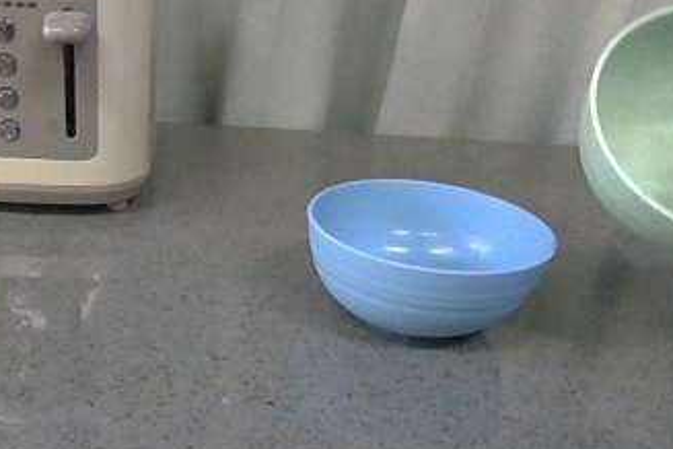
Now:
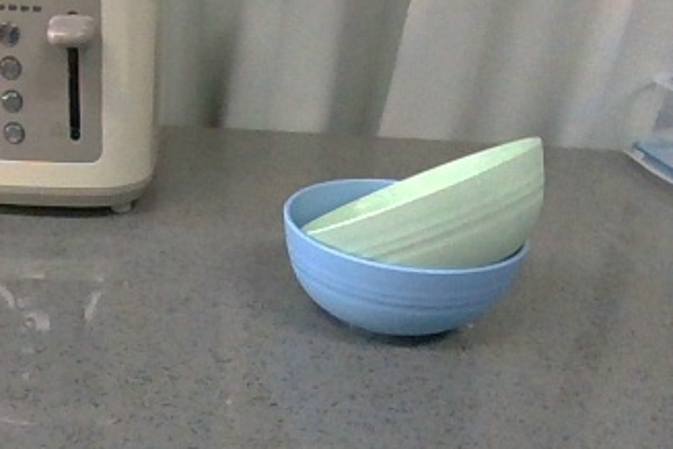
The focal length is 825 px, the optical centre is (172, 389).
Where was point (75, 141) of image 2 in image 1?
[70, 138]
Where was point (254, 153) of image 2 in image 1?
[251, 150]
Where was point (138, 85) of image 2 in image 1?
[135, 82]
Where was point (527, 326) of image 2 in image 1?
[525, 324]
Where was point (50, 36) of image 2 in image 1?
[46, 32]
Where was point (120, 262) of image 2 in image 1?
[116, 260]
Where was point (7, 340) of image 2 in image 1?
[2, 339]
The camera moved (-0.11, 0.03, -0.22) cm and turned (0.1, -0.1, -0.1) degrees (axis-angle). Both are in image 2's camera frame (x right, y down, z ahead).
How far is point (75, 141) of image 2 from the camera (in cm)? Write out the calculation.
Match in image 1: (70, 138)
Lens distortion: small
Without the rotation = (70, 138) rotated by (-0.1, 0.1, 0.1) degrees = (72, 139)
Parallax in x = 72 − 75 = -3 px, too small to triangulate
Estimated depth ≈ 54.5 cm
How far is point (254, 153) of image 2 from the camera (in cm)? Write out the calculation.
Match in image 1: (251, 150)
Lens distortion: small
Without the rotation = (251, 150) rotated by (-0.1, 0.1, 0.1) degrees = (253, 152)
Parallax in x = 253 − 254 = -1 px, too small to triangulate
Estimated depth ≈ 75.6 cm
